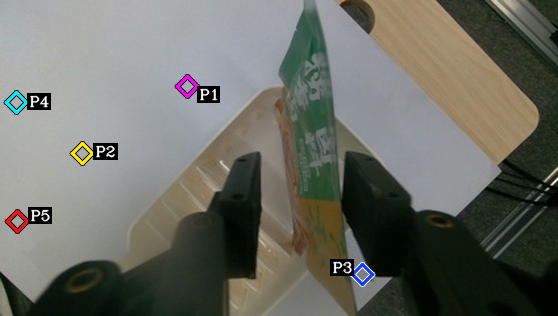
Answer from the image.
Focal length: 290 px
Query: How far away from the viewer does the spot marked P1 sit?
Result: Approximately 32.8 centimetres.
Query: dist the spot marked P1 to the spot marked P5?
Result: ~26.0 centimetres
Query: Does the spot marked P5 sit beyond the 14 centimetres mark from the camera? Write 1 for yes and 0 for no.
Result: 1
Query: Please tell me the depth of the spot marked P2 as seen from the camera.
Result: 33.2 centimetres or so.
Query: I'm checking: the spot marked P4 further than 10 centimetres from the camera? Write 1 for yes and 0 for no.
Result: 1
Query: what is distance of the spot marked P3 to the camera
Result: 33.7 centimetres, roughly.
